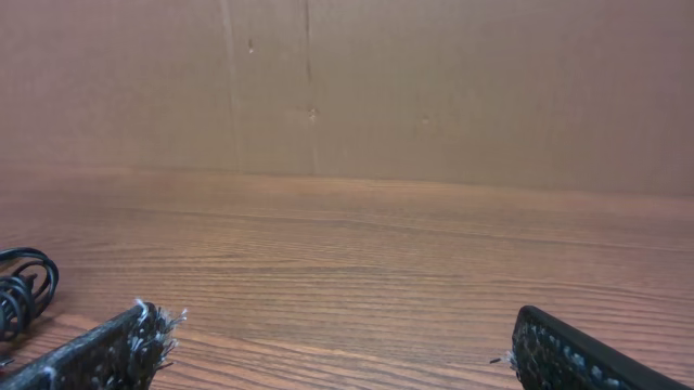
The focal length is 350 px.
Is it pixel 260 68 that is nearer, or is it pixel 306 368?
pixel 306 368

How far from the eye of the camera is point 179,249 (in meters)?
0.443

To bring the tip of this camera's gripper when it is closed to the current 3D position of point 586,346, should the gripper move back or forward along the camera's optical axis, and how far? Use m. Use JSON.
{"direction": "back", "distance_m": 0.026}

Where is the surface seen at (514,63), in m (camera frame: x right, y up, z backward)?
(0.256, 0.195, -0.524)

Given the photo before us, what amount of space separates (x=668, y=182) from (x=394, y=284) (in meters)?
0.509

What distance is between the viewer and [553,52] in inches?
20.07

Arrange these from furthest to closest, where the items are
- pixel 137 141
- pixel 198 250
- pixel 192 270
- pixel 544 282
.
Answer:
1. pixel 137 141
2. pixel 198 250
3. pixel 192 270
4. pixel 544 282

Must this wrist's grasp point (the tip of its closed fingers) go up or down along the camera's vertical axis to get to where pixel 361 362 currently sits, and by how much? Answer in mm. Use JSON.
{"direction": "down", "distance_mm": 106}

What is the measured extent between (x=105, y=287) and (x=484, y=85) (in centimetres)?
57.2

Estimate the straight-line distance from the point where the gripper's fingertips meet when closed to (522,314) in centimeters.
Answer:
4.7

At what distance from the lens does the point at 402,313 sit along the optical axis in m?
0.341

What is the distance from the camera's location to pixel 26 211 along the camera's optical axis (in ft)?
1.788

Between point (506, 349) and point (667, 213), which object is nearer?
point (506, 349)

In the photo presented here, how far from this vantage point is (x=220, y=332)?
1.061ft

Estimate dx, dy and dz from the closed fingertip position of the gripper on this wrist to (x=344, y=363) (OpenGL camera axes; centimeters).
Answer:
(0.0, -10.7, -19.7)

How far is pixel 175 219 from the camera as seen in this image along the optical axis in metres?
0.515

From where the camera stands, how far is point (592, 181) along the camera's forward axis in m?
0.574

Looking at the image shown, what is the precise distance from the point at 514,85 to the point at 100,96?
732 mm

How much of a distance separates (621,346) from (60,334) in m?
0.504

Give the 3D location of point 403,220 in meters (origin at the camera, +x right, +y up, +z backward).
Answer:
(0.085, -0.039, -0.501)

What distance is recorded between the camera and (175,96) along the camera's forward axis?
0.634 meters

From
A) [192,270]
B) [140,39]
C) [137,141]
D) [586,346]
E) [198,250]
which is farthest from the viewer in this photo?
[137,141]

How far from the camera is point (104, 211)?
0.540 metres

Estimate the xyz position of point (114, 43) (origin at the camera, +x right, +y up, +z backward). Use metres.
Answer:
(-0.404, 0.263, -0.613)

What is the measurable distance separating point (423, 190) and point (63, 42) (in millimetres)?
692

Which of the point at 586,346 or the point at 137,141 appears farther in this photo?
the point at 137,141

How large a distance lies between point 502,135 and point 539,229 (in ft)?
0.560
